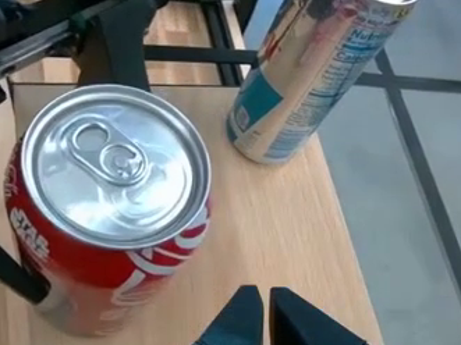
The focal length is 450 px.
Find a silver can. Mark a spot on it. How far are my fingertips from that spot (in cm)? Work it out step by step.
Where the fingertips would meet: pixel (274, 309), depth ≈ 10.9 cm
Silver can: pixel (334, 25), depth ≈ 19.8 cm
Forward = object depth − fingertip depth = 19.8 − 10.9 = 8.9 cm
Right of the fingertips ≈ 3.5 cm
Down from the fingertips ≈ -10.9 cm
Distance = √(forward² + right² + down²) = √(8.9² + 3.5² + (-10.9)²) = 14.5 cm
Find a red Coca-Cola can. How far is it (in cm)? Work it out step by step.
Pixel: (109, 166)
Edge pixels: (25, 135), (175, 271)
Size in the image = √((175 − 25)² + (271 − 135)²) = 202 px
True size ≈ 5.8 cm
Depth = focal length × true size ÷ size in the image = 450 × 5.8 ÷ 202 = 12.9 cm
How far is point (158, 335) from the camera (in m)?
0.238
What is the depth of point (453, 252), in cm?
164.0
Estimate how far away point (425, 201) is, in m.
1.701
